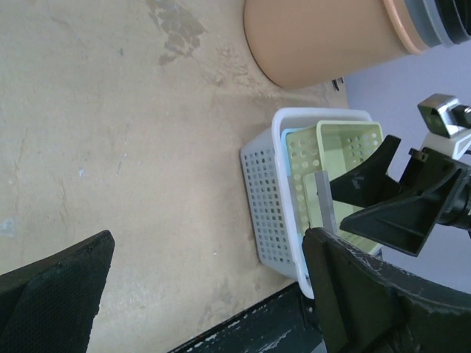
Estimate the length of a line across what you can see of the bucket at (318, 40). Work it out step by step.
True size ≈ 30.4 cm
Edges: (248, 44), (456, 44)
Size in the image = 456 - 248 = 208 px
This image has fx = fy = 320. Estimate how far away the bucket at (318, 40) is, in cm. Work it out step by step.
Depth = focal length * true size / size in the image = 320 * 30.4 / 208 = 46.8 cm
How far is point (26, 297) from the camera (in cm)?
8.0
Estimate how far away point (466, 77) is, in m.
0.67
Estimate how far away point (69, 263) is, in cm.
10.3
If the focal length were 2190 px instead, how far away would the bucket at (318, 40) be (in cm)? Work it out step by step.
Depth = focal length * true size / size in the image = 2190 * 30.4 / 208 = 320.1 cm
